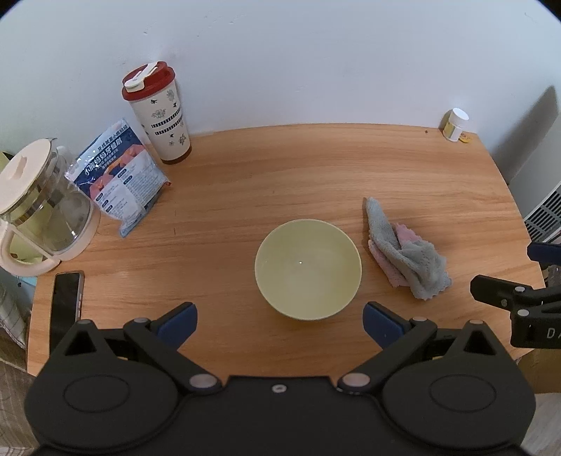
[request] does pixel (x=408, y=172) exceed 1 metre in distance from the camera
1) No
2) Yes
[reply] 1
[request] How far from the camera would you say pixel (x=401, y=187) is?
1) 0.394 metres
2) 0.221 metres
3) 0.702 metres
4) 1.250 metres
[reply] 1
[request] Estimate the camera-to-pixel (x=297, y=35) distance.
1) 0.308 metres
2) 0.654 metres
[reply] 1
